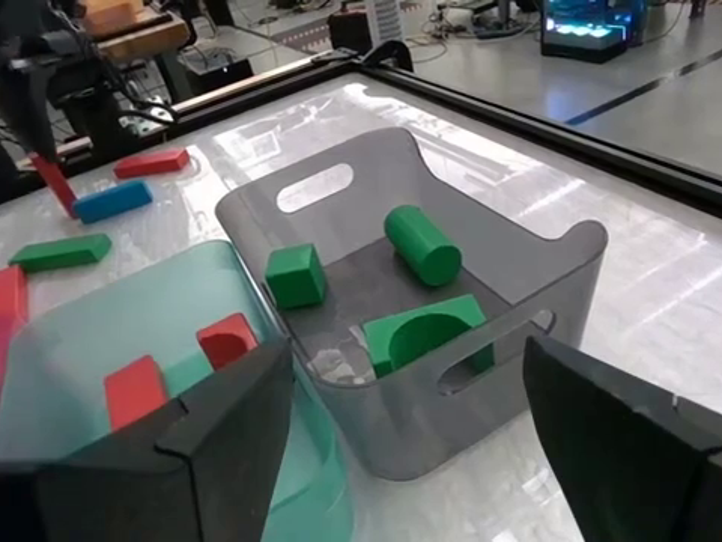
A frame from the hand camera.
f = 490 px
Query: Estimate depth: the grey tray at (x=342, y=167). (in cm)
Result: Depth: 34.3 cm.
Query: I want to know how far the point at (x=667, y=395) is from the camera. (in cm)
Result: I'd say 7.5 cm.
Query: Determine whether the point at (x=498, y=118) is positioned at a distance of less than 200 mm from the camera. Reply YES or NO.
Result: NO
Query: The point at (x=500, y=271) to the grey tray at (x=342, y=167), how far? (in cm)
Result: About 13.3 cm, straight-line.
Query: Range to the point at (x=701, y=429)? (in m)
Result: 0.064 m, roughly.
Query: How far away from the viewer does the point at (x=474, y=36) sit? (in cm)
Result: Depth: 343.9 cm.
